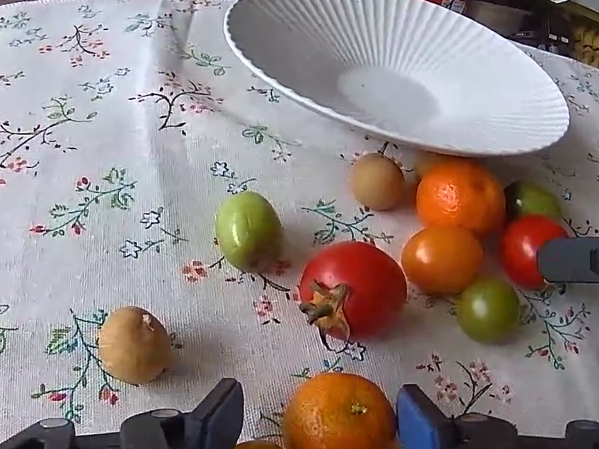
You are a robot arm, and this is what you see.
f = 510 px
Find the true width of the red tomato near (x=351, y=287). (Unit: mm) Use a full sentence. The physical width of the red tomato near (x=351, y=287) comes out to 37 millimeters.
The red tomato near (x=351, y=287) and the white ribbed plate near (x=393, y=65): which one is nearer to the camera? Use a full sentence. Of the two, the red tomato near (x=351, y=287) and the white ribbed plate near (x=393, y=65), the one nearest the camera is the red tomato.
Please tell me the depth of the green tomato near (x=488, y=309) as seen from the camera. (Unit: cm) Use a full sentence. The distance between the lens and the green tomato near (x=488, y=309) is 19.5 centimeters.
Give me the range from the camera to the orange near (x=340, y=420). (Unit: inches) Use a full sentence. The orange near (x=340, y=420) sits 5.3 inches from the camera.
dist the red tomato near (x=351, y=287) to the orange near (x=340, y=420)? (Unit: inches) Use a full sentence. Measured in 3D, the distance from the red tomato near (x=351, y=287) to the orange near (x=340, y=420) is 2.0 inches.
